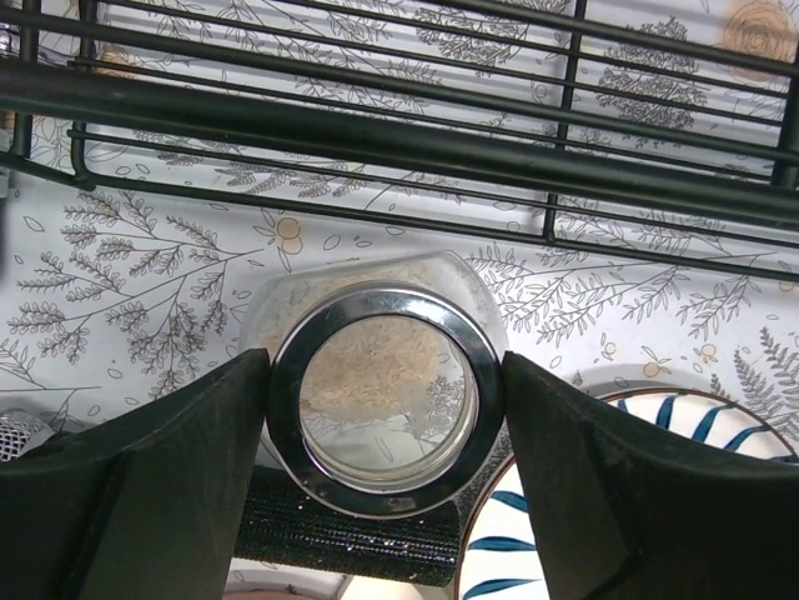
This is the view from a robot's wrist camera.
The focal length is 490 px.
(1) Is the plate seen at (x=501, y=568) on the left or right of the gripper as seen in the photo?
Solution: I'm going with right.
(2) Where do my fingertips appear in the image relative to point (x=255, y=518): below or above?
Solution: In the image, the fingertips are above point (x=255, y=518).
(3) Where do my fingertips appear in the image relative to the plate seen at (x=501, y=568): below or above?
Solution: The fingertips appear above the plate seen at (x=501, y=568) in the image.
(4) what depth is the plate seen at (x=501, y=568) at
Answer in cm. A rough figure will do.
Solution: It's roughly 25 centimeters from the lens.
